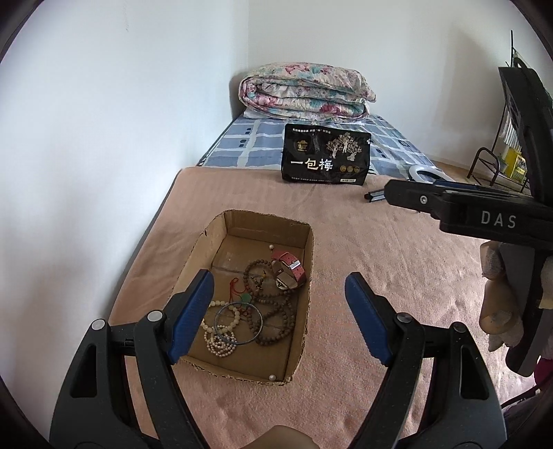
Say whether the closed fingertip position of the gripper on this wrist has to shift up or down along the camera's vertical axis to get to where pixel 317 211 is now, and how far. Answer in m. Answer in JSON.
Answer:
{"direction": "up", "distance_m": 0.050}

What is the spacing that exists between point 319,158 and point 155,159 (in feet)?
1.35

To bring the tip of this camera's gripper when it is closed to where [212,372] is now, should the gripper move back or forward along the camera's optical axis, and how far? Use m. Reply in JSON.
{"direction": "forward", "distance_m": 0.047}

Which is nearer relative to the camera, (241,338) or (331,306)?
(241,338)

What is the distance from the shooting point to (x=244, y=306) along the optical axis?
300 mm

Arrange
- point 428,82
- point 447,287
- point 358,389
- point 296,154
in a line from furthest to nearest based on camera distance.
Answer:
point 428,82 → point 296,154 → point 447,287 → point 358,389

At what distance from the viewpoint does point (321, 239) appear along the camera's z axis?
16.43 inches

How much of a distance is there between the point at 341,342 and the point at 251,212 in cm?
25.9

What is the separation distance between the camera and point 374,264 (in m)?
0.37

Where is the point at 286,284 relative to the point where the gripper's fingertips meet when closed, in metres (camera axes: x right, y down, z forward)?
(0.014, 0.066, 0.184)

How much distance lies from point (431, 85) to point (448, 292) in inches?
70.57

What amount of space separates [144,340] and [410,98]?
6.439 feet

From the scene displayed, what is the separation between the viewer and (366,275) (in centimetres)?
35.2

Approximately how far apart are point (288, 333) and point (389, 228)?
0.33 m

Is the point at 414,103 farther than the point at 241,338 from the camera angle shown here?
Yes

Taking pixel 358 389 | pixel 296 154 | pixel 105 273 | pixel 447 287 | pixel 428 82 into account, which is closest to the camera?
pixel 358 389

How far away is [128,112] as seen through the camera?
12.15 inches

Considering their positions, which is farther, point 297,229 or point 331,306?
point 297,229

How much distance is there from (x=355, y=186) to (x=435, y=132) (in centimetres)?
165.7

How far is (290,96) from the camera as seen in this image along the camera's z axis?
997mm

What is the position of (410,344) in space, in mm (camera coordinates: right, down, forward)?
(48, 45, 55)

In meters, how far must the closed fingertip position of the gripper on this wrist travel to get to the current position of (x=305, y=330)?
0.14

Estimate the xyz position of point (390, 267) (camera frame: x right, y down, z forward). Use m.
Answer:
(0.218, 0.096, 0.363)

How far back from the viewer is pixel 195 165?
27.01 inches

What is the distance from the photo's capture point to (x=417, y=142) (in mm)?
1540

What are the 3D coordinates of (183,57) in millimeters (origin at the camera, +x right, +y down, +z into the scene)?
(-274, -467, 444)

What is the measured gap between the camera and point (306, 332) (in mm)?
222
